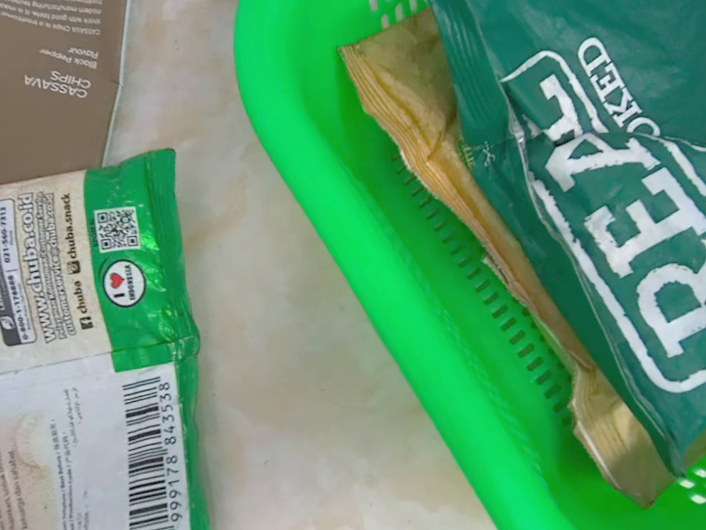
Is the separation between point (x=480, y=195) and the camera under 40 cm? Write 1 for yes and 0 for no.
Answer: 1
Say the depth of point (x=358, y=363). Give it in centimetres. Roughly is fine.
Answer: It's roughly 25 cm from the lens.
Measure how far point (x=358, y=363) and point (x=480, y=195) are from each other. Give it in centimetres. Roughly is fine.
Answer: Estimated: 9 cm.
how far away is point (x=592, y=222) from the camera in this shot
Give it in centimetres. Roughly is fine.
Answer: Close to 20 cm.
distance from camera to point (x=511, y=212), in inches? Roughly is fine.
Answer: Somewhere near 8 in.
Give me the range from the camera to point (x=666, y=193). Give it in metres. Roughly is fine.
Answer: Point (x=666, y=193) sits about 0.19 m away.
